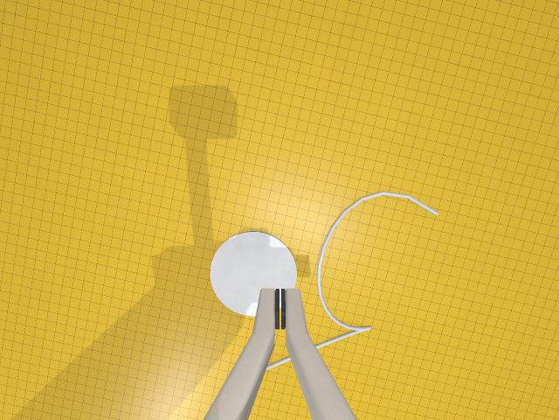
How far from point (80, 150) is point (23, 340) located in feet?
0.741

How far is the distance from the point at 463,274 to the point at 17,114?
1.639ft

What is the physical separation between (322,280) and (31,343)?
33.5 cm

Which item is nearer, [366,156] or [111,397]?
[366,156]

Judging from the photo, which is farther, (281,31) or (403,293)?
(403,293)

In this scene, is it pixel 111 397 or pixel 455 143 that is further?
pixel 111 397

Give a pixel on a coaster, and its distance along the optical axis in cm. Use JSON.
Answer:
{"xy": [251, 269], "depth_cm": 24.1}

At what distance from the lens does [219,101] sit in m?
0.230

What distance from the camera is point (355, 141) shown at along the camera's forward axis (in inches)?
9.16

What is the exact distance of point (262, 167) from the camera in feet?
0.773

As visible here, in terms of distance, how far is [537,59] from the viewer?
22.5 cm

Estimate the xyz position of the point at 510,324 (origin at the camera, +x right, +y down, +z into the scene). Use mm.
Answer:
(256, 126, 249)

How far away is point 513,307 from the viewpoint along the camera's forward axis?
0.247 m

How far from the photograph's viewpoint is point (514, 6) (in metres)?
0.221

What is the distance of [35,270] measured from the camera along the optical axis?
24.6 cm

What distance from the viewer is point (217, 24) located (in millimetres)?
224

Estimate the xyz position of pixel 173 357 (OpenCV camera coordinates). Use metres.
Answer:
(-0.120, 0.166, 0.254)

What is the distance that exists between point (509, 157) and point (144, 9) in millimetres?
400
